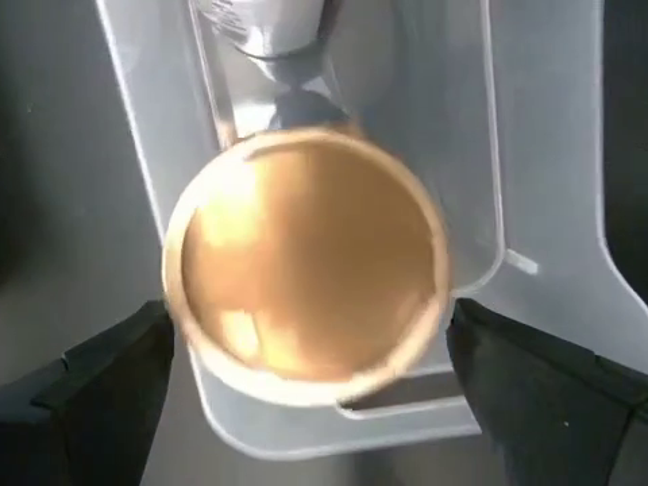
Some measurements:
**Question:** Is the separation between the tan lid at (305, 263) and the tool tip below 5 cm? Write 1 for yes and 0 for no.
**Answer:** 1

